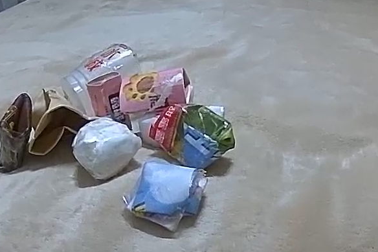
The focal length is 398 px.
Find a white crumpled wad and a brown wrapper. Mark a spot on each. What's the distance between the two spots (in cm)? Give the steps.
White crumpled wad: at (106, 148), depth ≈ 29.1 cm
Brown wrapper: at (15, 133), depth ≈ 31.0 cm
Difference across the image ≈ 7.8 cm
Depth difference = 31.0 − 29.1 = 1.9 cm
Distance = √(difference across the image² + depth difference²) = √(7.8² + 1.9²) = 8.0 cm
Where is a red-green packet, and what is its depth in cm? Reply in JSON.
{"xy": [195, 130], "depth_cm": 28.7}
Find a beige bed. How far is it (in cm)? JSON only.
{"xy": [376, 159], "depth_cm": 28.1}
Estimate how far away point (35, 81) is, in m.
0.431
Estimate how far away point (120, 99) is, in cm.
32.8
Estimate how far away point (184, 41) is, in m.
0.487
